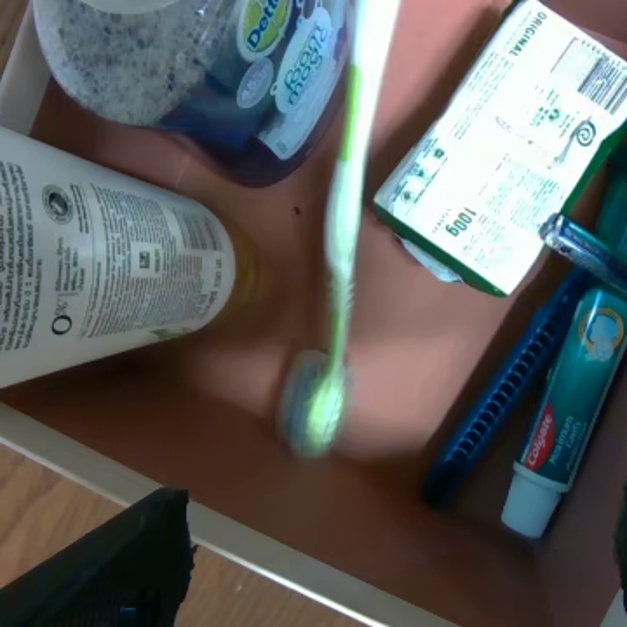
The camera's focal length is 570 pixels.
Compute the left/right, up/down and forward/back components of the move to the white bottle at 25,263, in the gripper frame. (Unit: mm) Left: 71 millimeters / up: 33 millimeters / forward: 32 millimeters.
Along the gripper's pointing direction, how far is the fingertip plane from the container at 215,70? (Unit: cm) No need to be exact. 8 centimeters.
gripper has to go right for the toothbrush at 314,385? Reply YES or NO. NO.
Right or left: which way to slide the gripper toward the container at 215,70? Left.
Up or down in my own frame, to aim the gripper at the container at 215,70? Up.
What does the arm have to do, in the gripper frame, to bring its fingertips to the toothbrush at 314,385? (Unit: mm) Left: 30 millimeters / down: 52 millimeters / forward: 119 millimeters.
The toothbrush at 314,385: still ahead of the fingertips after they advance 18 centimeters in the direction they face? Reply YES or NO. NO.
